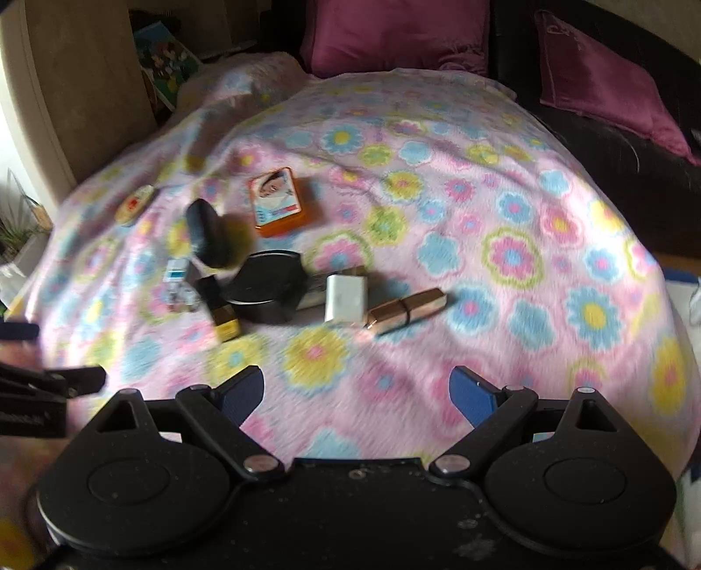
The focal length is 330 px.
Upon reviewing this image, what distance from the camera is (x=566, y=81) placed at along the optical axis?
28.68 inches

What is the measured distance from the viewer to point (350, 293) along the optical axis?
271 millimetres

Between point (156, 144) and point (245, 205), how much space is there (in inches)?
13.93

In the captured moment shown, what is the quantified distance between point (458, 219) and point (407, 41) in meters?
0.848

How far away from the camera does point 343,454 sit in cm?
20.0

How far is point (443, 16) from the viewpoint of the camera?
0.767 meters

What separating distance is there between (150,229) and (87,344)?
17.0cm

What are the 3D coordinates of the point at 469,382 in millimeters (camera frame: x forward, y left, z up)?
(112, -41, -34)

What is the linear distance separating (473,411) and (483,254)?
0.239 metres

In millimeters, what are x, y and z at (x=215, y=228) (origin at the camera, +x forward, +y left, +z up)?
(325, 154, 67)

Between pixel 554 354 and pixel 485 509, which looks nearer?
pixel 485 509

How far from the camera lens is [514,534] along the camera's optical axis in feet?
0.119

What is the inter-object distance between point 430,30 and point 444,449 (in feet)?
3.705

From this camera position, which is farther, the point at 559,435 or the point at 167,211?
the point at 167,211

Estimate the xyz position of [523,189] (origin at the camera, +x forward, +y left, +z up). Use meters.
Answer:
(0.358, -0.205, 0.127)

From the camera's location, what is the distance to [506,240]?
0.321 metres

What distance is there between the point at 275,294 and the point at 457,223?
0.214m

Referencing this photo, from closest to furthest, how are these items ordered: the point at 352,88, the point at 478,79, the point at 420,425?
1. the point at 420,425
2. the point at 352,88
3. the point at 478,79

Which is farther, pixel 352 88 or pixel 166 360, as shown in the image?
pixel 352 88

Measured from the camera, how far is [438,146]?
427 mm

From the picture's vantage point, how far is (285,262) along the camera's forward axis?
27.5 cm

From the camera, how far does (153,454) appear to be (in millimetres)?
52

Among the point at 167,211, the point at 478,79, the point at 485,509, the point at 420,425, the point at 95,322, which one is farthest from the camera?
the point at 478,79
